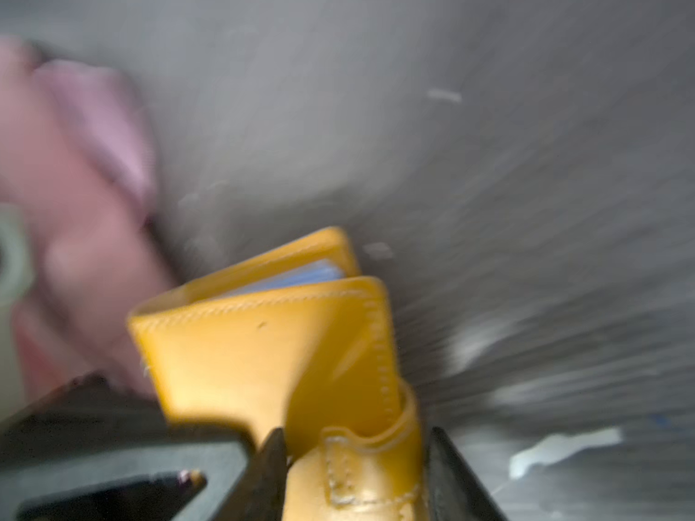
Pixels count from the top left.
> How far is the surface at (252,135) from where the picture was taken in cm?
11 centimetres.
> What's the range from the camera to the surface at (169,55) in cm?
13 centimetres.
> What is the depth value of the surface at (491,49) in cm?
6 centimetres.
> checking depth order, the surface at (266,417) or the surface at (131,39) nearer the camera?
The surface at (266,417).
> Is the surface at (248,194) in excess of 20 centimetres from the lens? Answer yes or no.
No.
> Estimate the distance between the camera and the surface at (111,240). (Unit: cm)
15 centimetres.
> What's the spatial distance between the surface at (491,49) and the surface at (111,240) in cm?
17 centimetres.
